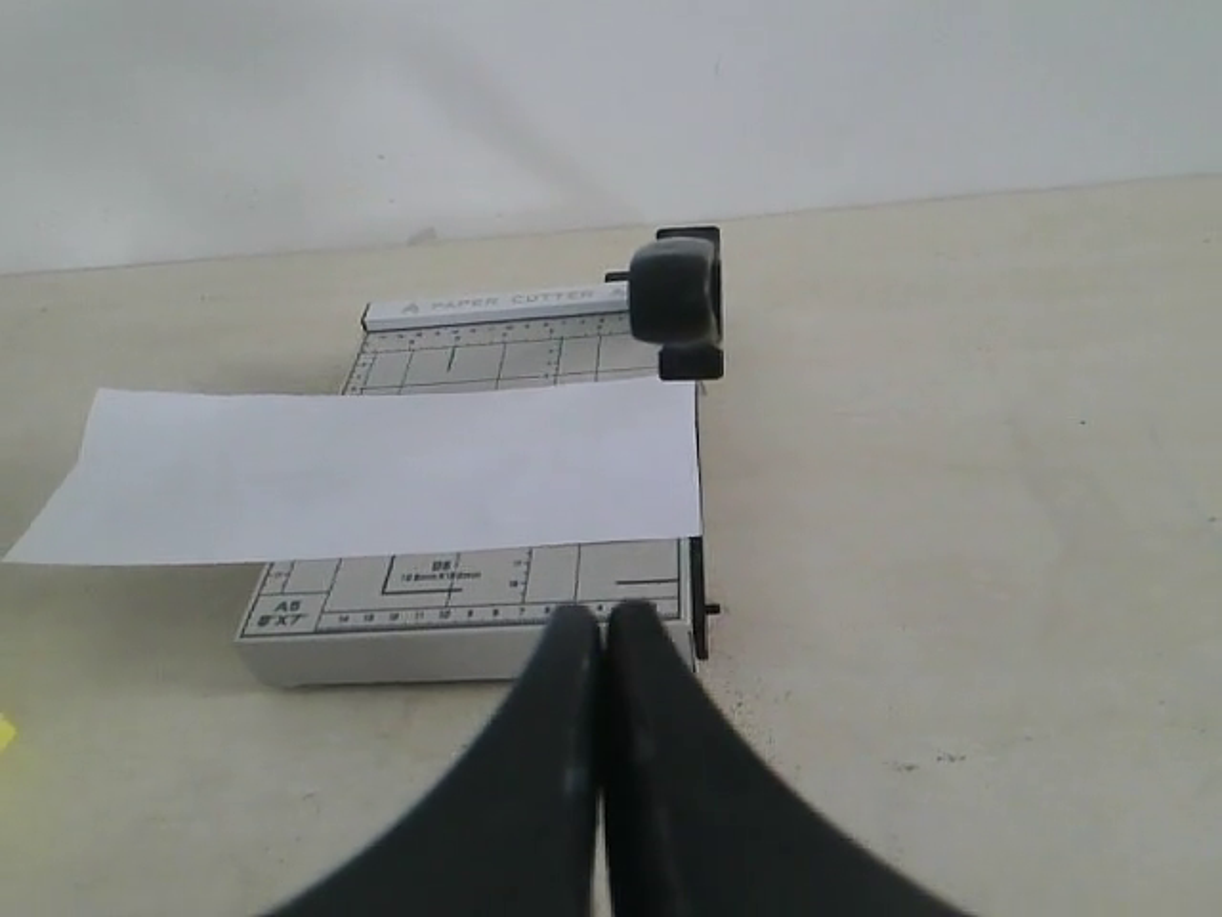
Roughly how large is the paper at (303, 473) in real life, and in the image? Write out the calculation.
Real span ≈ 29.2 cm
Edge pixels: (67, 479), (696, 465)
Span in the image = √((696 - 67)² + (479 - 465)²) = 629 px
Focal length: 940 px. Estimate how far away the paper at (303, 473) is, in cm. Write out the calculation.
Distance = focal length × real span / span in the image = 940 × 29.2 / 629 = 43.6 cm
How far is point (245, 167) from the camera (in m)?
0.63
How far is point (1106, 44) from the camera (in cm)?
53.2
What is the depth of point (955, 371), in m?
0.48
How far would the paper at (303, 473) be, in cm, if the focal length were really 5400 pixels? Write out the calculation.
Distance = focal length × real span / span in the image = 5400 × 29.2 / 629 = 250.7 cm
